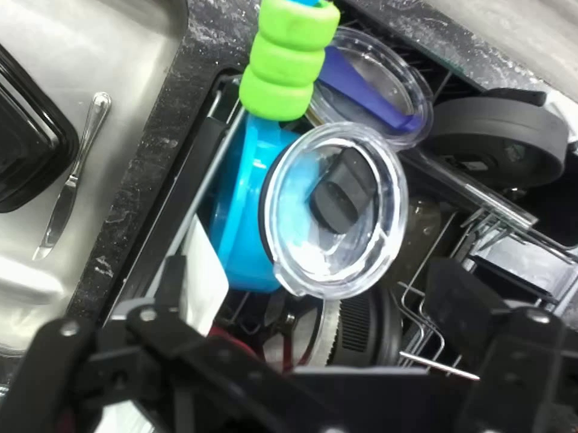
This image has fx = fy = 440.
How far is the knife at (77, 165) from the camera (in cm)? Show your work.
Physical size ≈ 22.8 cm
Endpoints: (43, 258), (105, 93)
Size in pixels = sqrt((105 - 43)^2 + (258 - 93)^2) = 176 px
Distance = focal length * physical size / size in pixels = 440 * 22.8 / 176 = 57.0 cm
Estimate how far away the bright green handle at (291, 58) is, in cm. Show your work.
Physical size ≈ 3.4 cm
Endpoints: (252, 48), (321, 66)
Size in pixels = sqrt((321 - 252)^2 + (66 - 48)^2) = 71 px
Distance = focal length * physical size / size in pixels = 440 * 3.4 / 71 = 21.1 cm
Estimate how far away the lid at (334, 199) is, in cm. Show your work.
Physical size ≈ 8.9 cm
Endpoints: (322, 297), (344, 122)
Size in pixels = sqrt((344 - 322)^2 + (297 - 122)^2) = 176 px
Distance = focal length * physical size / size in pixels = 440 * 8.9 / 176 = 22.2 cm
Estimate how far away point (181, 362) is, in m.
0.092
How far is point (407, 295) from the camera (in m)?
0.430
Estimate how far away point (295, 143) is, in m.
0.217
